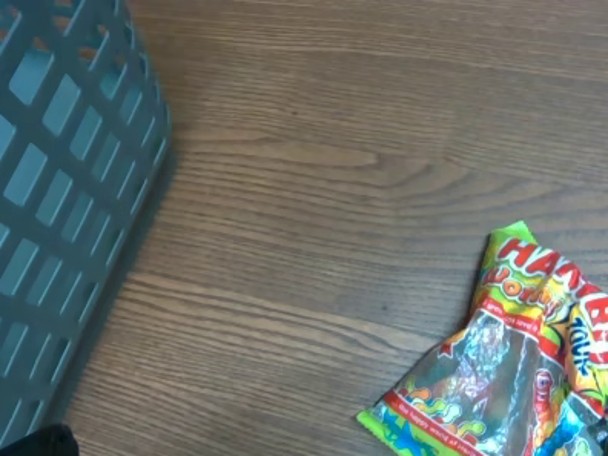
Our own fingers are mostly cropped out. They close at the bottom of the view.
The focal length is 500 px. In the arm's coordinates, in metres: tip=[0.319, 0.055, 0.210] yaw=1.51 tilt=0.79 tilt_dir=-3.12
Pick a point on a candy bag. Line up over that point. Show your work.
Candy bag: pixel (490, 416)
Going straight down, the gripper lands at: (360, 453)
Error right in the image: about 0.071 m
Error up in the image: about 0.019 m
Image right, in the arm's axes = (cos(yaw), sin(yaw)) = (cos(1.51), sin(1.51)) = (0.061, 0.998)
Image up, in the arm's axes = (-sin(yaw), cos(yaw)) = (-0.998, 0.061)
Move = error right * image right + error up * image up = 0.071 * (0.061, 0.998) + 0.019 * (-0.998, 0.061) = (-0.015, 0.072) m
New position = tip + move = (0.319, 0.055) + (-0.015, 0.072) = (0.304, 0.127) m
Length of the move = sqrt((-0.015)^2 + 0.072^2) = 0.074 m
Lined up before moving (within 0.02 m)? 0.074 >= 0.02, so no
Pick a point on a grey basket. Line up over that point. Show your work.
Grey basket: pixel (5, 128)
Going straight down, the gripper lands at: (360, 453)
Error right in the image: about -0.137 m
Error up in the image: about 0.121 m
Image right, in the arm's axes = (cos(yaw), sin(yaw)) = (cos(1.51), sin(1.51)) = (0.061, 0.998)
Image up, in the arm's axes = (-sin(yaw), cos(yaw)) = (-0.998, 0.061)
Move = error right * image right + error up * image up = -0.137 * (0.061, 0.998) + 0.121 * (-0.998, 0.061) = (-0.129, -0.129) m
New position = tip + move = (0.319, 0.055) + (-0.129, -0.129) = (0.190, -0.074) m
Length of the move = sqrt((-0.129)^2 + (-0.129)^2) = 0.182 m
Lined up before moving (within 0.02 m)? 0.182 >= 0.02, so no
